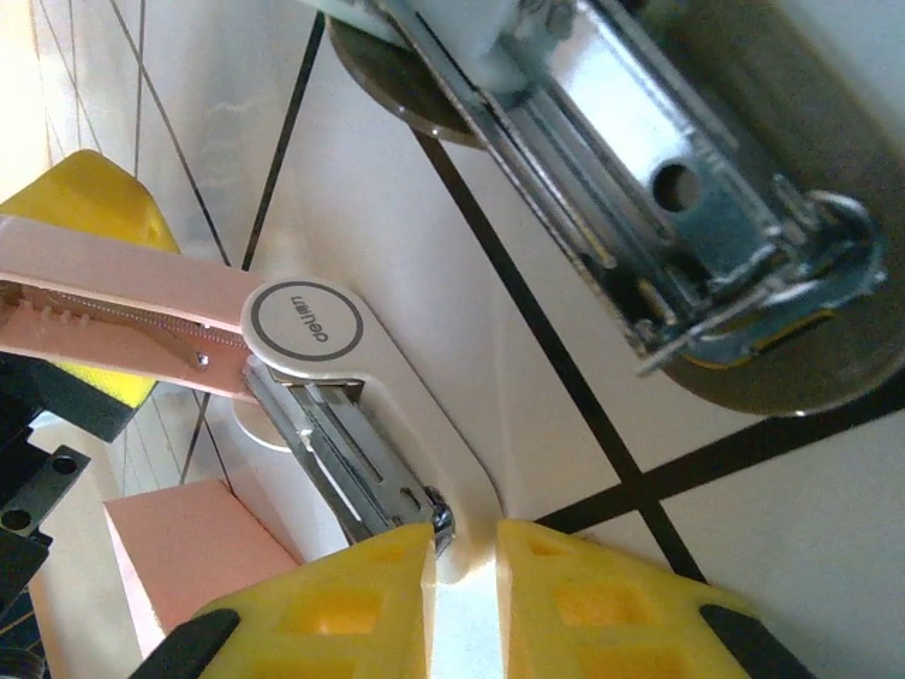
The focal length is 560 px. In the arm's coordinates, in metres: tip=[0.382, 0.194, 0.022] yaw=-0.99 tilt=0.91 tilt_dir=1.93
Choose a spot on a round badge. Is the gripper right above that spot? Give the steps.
Round badge: pixel (303, 318)
Going straight down, the gripper lands at: (473, 547)
Offset right in the picture ~ -0.039 m
Offset up in the picture ~ 0.034 m
Picture right, in the arm's axes = (cos(yaw), sin(yaw)) = (cos(-0.99), sin(-0.99)) = (0.549, -0.836)
Picture up, in the arm's axes = (-sin(yaw), cos(yaw)) = (0.836, 0.549)
Move = offset right * picture right + offset up * picture up = -0.039 * (0.549, -0.836) + 0.034 * (0.836, 0.549) = (0.007, 0.051) m
Goal = tip + move = (0.382, 0.194) + (0.007, 0.051) = (0.389, 0.245) m
Length of the move = sqrt(0.007**2 + 0.051**2) = 0.051 m
Lined up (within 0.02 m)? 0.051 >= 0.02, so no
